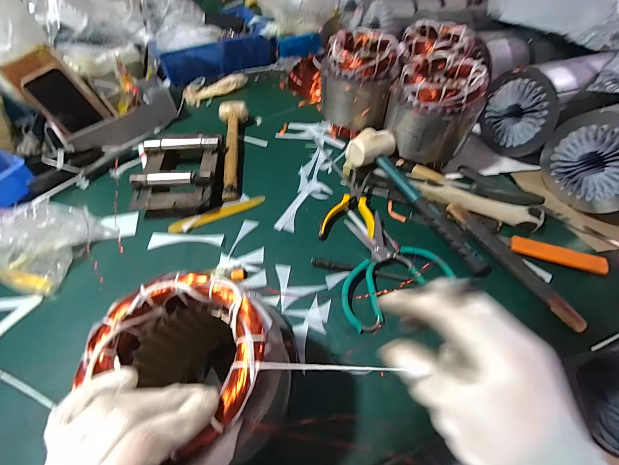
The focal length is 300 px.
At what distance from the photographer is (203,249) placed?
474mm

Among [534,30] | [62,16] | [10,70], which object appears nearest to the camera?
[10,70]

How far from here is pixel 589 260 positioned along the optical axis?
1.421 feet

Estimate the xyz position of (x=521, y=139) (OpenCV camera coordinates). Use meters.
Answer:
(0.407, -0.178, 0.569)

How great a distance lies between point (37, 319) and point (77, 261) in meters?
0.093

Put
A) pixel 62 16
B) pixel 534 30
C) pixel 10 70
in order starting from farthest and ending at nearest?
pixel 62 16
pixel 534 30
pixel 10 70

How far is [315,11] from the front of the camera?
2.625ft

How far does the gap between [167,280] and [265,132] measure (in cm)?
47.9

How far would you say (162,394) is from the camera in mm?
191

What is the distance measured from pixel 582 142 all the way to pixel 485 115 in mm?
191

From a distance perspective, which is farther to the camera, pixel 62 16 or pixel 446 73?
pixel 62 16

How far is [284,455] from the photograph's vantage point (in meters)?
0.513

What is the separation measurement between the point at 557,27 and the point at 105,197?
0.953 meters

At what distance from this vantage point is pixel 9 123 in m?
0.585

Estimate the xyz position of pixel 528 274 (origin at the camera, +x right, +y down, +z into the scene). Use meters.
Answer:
(0.308, 0.058, 0.416)

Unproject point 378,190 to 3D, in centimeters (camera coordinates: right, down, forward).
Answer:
(12.4, -7.5, 53.6)

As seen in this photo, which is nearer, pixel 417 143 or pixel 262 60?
pixel 417 143

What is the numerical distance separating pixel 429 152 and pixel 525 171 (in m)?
0.217

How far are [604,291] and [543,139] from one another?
0.900 feet

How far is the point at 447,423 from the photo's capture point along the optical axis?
0.569ft

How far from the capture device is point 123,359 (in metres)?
0.243

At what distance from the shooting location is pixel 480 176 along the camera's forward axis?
0.563 m

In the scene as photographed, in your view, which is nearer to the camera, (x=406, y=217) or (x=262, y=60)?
(x=406, y=217)
